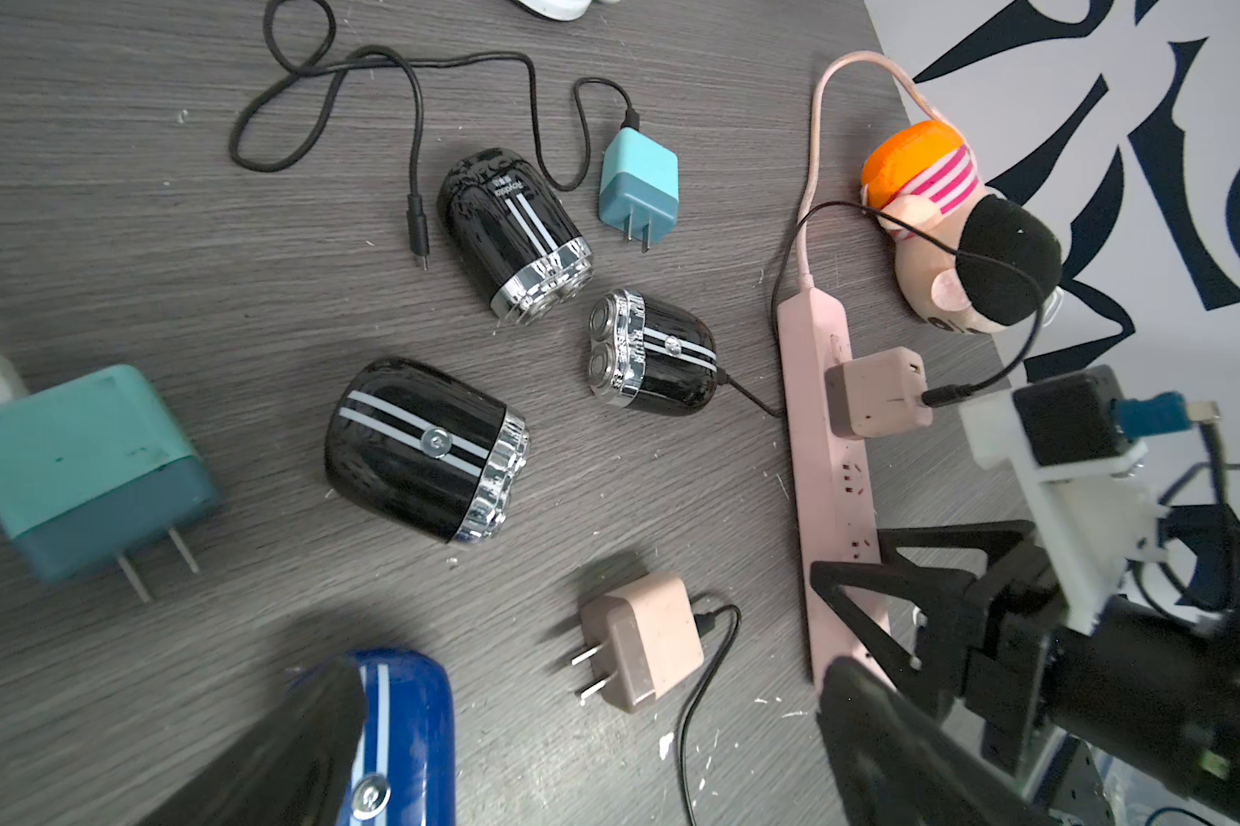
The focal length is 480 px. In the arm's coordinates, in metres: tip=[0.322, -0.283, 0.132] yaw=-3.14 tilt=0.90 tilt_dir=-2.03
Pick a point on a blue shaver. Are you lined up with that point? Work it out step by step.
Blue shaver: at (403, 744)
Where the gripper would land if lowered straight down: (443, 632)
Offset right in the image ≈ -0.018 m
Offset up in the image ≈ -0.025 m
Image right, in the arm's axes = (cos(yaw), sin(yaw)) = (cos(-3.14), sin(-3.14)) = (-1.000, -0.002)
Image up, in the arm's axes = (-sin(yaw), cos(yaw)) = (0.002, -1.000)
Move = offset right × image right + offset up × image up = -0.018 × (-1.000, -0.002) + (-0.025) × (0.002, -1.000) = (0.018, 0.025) m
New position = tip + move = (0.322, -0.283) + (0.018, 0.025) = (0.340, -0.258) m
Length of the move = √(0.018² + 0.025²) = 0.031 m
Lined up (within 0.02 m)? 0.031 ≥ 0.02, so no
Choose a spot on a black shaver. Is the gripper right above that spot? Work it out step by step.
Black shaver: at (658, 357)
Where the gripper would land if lowered straight down: (443, 632)
Offset right in the image ≈ 0.080 m
Offset up in the image ≈ 0.113 m
Image right, in the arm's axes = (cos(yaw), sin(yaw)) = (cos(-3.14), sin(-3.14)) = (-1.000, -0.002)
Image up, in the arm's axes = (-sin(yaw), cos(yaw)) = (0.002, -1.000)
Move = offset right × image right + offset up × image up = 0.080 × (-1.000, -0.002) + 0.113 × (0.002, -1.000) = (-0.080, -0.113) m
New position = tip + move = (0.322, -0.283) + (-0.080, -0.113) = (0.242, -0.396) m
Length of the move = √((-0.080)² + (-0.113)²) = 0.138 m
Lined up (within 0.02 m)? 0.138 ≥ 0.02, so no
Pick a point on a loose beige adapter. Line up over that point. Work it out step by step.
Loose beige adapter: at (642, 642)
Where the gripper would land if lowered straight down: (443, 632)
Offset right in the image ≈ 0.075 m
Offset up in the image ≈ -0.004 m
Image right, in the arm's axes = (cos(yaw), sin(yaw)) = (cos(-3.14), sin(-3.14)) = (-1.000, -0.002)
Image up, in the arm's axes = (-sin(yaw), cos(yaw)) = (0.002, -1.000)
Move = offset right × image right + offset up × image up = 0.075 × (-1.000, -0.002) + (-0.004) × (0.002, -1.000) = (-0.075, 0.004) m
New position = tip + move = (0.322, -0.283) + (-0.075, 0.004) = (0.247, -0.279) m
Length of the move = √((-0.075)² + 0.004²) = 0.075 m
Already lined up (within 0.02 m)? 0.075 ≥ 0.02, so no
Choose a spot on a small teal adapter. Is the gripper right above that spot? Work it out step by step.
Small teal adapter: at (639, 186)
Where the gripper would land if lowered straight down: (443, 632)
Offset right in the image ≈ 0.078 m
Offset up in the image ≈ 0.208 m
Image right, in the arm's axes = (cos(yaw), sin(yaw)) = (cos(-3.14), sin(-3.14)) = (-1.000, -0.002)
Image up, in the arm's axes = (-sin(yaw), cos(yaw)) = (0.002, -1.000)
Move = offset right × image right + offset up × image up = 0.078 × (-1.000, -0.002) + 0.208 × (0.002, -1.000) = (-0.078, -0.208) m
New position = tip + move = (0.322, -0.283) + (-0.078, -0.208) = (0.244, -0.491) m
Length of the move = √((-0.078)² + (-0.208)²) = 0.222 m
Lined up (within 0.02 m)? 0.222 ≥ 0.02, so no
